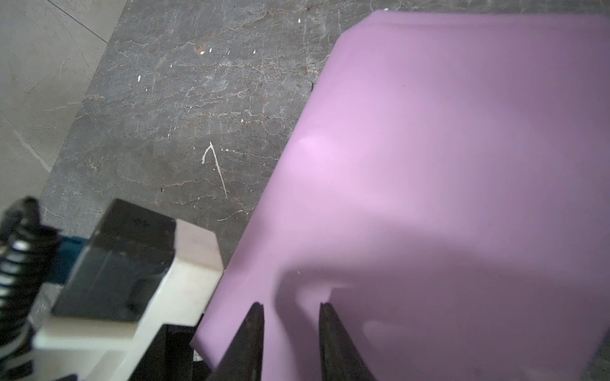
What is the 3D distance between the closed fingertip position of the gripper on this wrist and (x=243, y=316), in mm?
29

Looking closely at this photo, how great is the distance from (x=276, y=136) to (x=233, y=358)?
0.593 ft

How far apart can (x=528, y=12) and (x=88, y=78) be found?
678 mm

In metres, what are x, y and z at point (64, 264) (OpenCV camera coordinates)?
(-0.073, 0.022, 0.068)

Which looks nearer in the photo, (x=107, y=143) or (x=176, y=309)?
(x=176, y=309)

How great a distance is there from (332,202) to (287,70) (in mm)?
181

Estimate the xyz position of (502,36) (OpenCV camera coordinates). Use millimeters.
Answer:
(75, -51, 76)

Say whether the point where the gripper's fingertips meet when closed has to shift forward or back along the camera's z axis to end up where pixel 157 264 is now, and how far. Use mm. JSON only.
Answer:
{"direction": "back", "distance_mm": 21}

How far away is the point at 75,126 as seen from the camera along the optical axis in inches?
15.28

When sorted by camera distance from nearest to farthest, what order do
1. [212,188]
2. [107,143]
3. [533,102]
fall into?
[533,102] → [212,188] → [107,143]

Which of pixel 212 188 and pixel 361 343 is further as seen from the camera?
pixel 212 188

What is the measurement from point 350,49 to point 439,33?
0.112 feet

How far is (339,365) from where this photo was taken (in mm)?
60

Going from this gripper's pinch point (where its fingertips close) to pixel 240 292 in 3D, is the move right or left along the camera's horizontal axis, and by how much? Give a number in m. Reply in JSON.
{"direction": "left", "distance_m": 0.026}

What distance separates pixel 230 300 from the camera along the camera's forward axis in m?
0.113

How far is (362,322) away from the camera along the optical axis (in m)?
0.088

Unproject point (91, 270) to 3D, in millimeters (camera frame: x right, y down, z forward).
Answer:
(-62, 23, 66)

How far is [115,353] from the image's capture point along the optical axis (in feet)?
0.258

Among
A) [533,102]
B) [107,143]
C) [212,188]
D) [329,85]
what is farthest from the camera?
[107,143]

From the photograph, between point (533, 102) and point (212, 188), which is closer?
point (533, 102)

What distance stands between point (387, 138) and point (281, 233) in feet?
0.205

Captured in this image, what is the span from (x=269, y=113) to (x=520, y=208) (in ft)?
0.653

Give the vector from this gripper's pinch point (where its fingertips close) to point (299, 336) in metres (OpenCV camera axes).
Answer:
(0.004, 0.011, 0.002)

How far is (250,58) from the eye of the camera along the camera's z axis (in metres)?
0.248

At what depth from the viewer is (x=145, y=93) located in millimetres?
319

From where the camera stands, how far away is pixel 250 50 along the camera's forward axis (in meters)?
0.250

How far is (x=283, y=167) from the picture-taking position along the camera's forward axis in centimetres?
10.7
